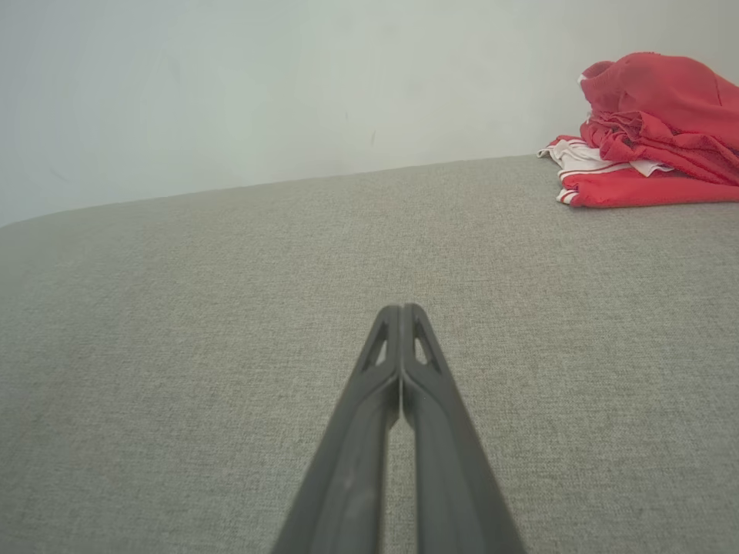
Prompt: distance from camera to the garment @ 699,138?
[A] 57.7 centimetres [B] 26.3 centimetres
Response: B

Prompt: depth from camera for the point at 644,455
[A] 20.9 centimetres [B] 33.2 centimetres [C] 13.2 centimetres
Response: C

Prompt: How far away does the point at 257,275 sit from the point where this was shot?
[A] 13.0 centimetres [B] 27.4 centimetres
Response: B

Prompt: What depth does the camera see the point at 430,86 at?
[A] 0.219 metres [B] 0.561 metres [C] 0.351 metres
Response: B

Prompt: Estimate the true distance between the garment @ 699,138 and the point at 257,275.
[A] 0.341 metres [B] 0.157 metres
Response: A

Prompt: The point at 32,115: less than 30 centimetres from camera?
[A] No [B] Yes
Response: A

